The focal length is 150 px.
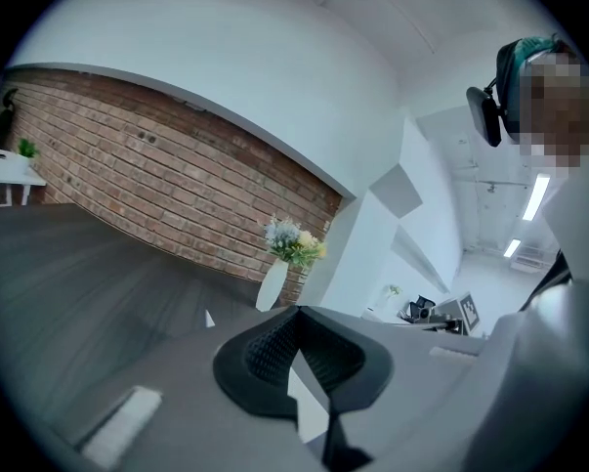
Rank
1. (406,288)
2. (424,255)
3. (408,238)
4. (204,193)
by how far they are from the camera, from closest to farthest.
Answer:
(204,193) < (408,238) < (424,255) < (406,288)

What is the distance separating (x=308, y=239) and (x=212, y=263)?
48.4 cm

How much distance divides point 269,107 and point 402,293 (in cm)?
225.2

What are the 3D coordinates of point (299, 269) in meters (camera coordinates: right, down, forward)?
(0.029, 0.198, 0.862)

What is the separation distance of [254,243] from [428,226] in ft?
5.855

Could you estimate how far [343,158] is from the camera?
711 millimetres

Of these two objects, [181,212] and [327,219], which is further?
[327,219]

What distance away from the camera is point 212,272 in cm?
61.6

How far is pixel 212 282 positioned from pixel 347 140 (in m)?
0.963

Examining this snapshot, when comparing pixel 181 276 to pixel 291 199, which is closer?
pixel 181 276

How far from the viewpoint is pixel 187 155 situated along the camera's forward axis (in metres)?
0.530

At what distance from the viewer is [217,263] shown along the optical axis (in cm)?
66.5

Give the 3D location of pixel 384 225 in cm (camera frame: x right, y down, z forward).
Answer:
(56.6, -6.9, 84.1)

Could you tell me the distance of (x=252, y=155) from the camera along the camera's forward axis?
0.651 m

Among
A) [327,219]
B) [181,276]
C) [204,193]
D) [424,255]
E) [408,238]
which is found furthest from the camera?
[424,255]

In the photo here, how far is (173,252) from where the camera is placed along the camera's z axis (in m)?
0.569

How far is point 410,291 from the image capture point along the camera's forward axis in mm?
1685

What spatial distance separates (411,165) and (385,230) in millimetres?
420

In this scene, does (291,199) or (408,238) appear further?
(408,238)

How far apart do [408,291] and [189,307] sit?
2350mm

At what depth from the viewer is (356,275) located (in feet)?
2.620

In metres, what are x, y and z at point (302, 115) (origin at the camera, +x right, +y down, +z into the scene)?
(0.035, -0.567, 0.582)

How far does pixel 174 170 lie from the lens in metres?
0.518
